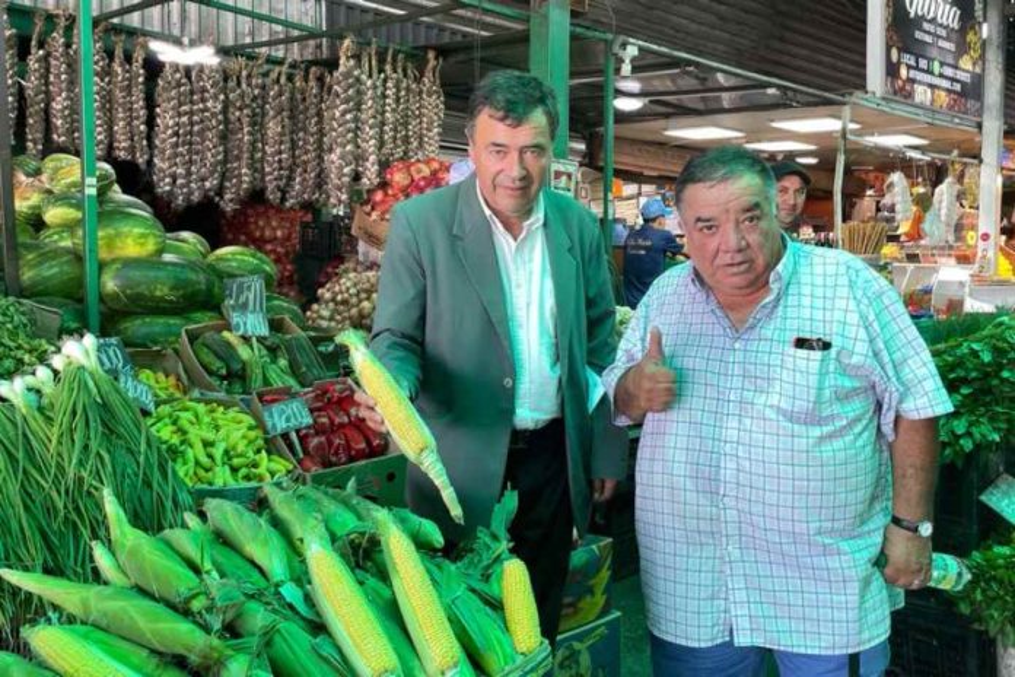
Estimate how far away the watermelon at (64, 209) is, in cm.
489.8
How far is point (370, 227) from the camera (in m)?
5.957
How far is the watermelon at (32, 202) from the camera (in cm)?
511.3
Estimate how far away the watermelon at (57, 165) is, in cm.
537.1
